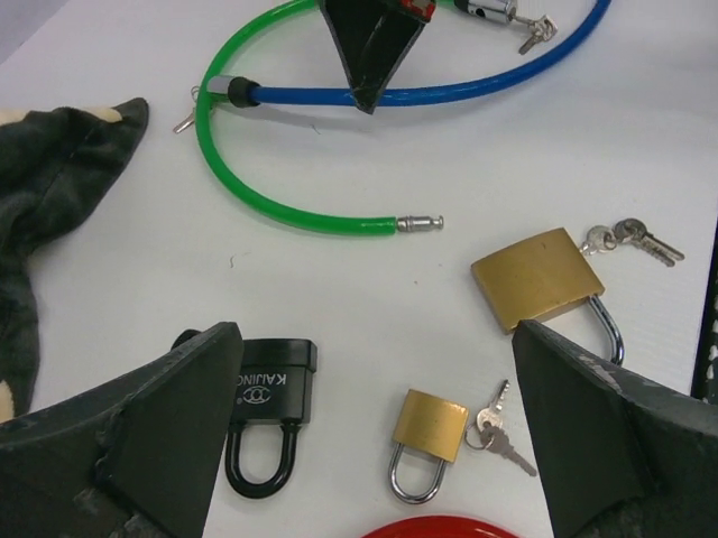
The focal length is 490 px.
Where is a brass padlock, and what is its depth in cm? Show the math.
Position in the image: (431, 423)
Edge pixels: (405, 502), (440, 398)
Size in pixels = √((440 − 405)² + (502 − 398)²) = 110 px
Real size ≈ 5.8 cm
Depth = focal length × real size ÷ size in pixels = 490 × 5.8 ÷ 110 = 25.8 cm
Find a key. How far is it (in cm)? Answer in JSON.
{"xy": [497, 443], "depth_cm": 27.1}
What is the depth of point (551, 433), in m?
0.12
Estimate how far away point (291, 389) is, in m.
0.28
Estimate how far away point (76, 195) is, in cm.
38.5
